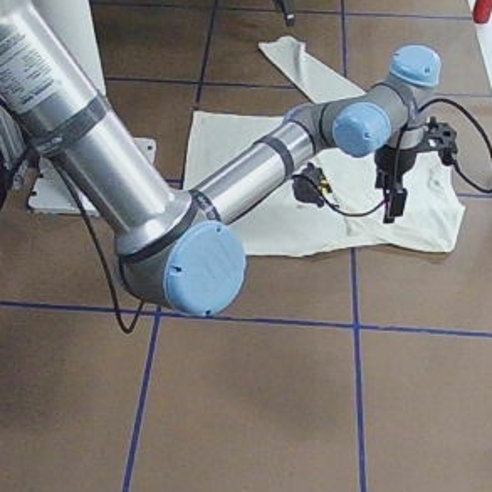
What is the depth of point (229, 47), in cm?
180.5
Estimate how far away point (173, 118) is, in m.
1.620
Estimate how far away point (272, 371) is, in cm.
117.2
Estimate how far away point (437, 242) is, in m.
1.355
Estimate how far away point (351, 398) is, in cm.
113.8
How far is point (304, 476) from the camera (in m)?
1.053
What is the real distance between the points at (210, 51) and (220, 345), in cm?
102.9
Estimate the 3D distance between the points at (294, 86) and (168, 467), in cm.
114.5
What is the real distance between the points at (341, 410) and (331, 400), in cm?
2.7
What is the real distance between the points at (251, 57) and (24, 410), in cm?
121.8
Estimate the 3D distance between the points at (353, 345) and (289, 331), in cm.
12.7
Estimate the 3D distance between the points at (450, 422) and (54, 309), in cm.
79.5
